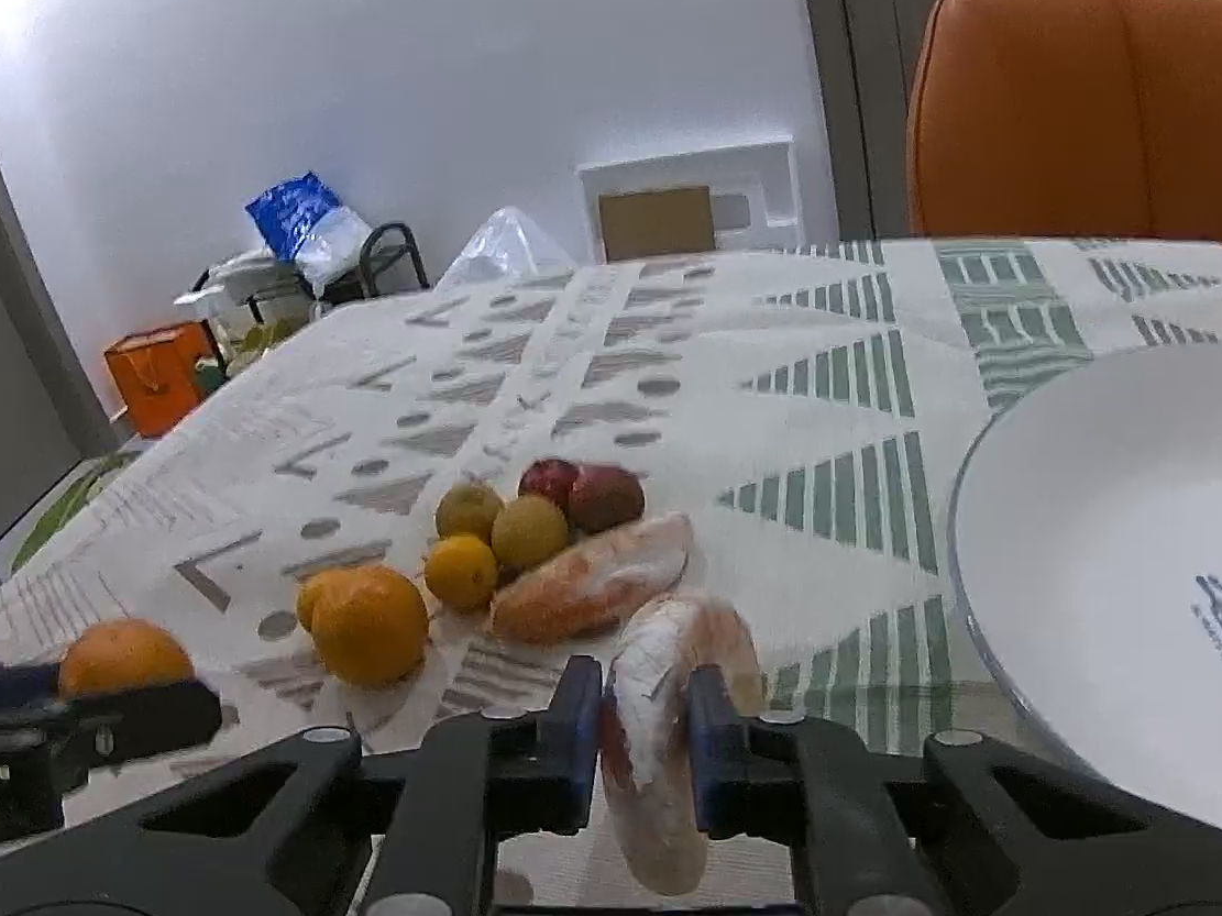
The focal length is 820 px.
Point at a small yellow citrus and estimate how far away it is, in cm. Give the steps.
Pixel: (460, 567)
Endpoints: (445, 604), (478, 538)
Apparent span = sqrt((478 - 445)**2 + (604 - 538)**2) = 74 px
Physical span ~ 2.5 cm
Distance from the camera = focal length * physical span / apparent span = 820 * 2.5 / 74 = 27.7 cm
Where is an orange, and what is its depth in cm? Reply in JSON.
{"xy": [111, 657], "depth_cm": 18.0}
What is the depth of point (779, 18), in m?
1.430
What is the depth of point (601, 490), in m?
0.280
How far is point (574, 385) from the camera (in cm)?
38.5
